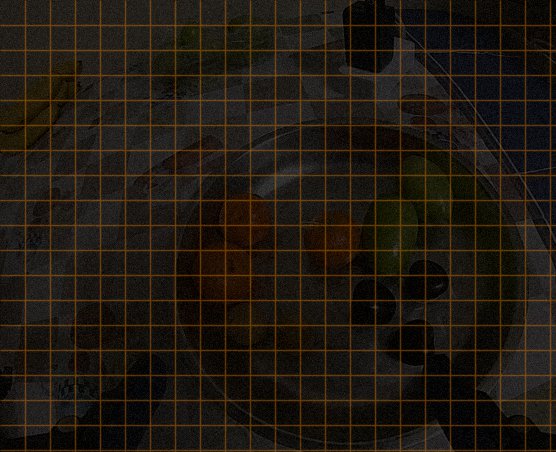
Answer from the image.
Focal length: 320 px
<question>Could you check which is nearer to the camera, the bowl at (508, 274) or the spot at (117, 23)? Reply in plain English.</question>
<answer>That's the bowl at (508, 274).</answer>
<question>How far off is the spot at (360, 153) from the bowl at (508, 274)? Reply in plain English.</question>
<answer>148 millimetres or so.</answer>
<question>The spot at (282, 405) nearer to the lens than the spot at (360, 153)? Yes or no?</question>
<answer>yes</answer>
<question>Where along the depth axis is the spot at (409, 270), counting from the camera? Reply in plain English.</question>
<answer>It's about 205 millimetres away.</answer>
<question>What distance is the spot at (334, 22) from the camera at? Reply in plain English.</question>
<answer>Close to 422 millimetres.</answer>
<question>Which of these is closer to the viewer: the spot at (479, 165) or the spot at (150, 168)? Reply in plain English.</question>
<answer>That's the spot at (479, 165).</answer>
